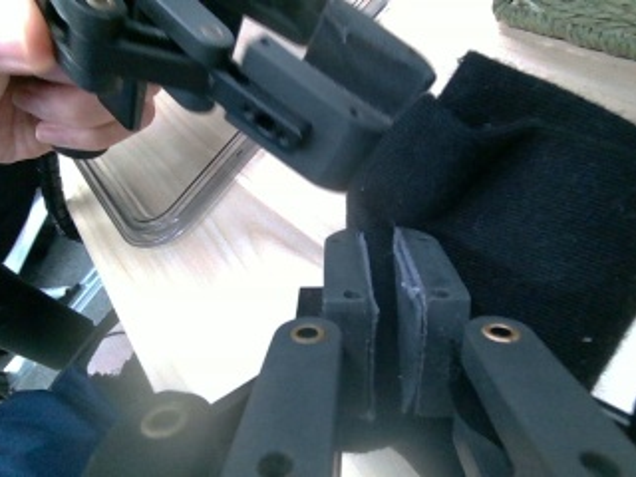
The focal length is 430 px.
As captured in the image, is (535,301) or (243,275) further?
(243,275)

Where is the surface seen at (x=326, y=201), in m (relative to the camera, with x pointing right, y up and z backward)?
(0.004, 0.014, -0.169)

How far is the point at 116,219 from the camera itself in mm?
226

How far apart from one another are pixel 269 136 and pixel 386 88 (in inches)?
1.52

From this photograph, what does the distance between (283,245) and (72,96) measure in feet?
0.290

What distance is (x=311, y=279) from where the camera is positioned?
0.158m

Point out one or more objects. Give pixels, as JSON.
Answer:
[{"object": "black sock", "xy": [537, 199]}]

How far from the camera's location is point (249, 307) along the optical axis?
167 millimetres

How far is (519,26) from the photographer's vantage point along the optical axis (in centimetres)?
15.8

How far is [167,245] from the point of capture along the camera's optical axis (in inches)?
8.10

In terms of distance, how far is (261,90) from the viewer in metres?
0.101

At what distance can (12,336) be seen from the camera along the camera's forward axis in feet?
1.407

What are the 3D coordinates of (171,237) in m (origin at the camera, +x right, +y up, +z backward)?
(-0.068, 0.001, -0.205)

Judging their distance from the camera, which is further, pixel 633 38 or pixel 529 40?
pixel 529 40

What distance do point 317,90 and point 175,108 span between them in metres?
0.181

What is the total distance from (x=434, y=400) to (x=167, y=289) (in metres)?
0.147

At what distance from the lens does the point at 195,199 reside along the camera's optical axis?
0.204 metres

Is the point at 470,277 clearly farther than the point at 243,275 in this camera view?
No
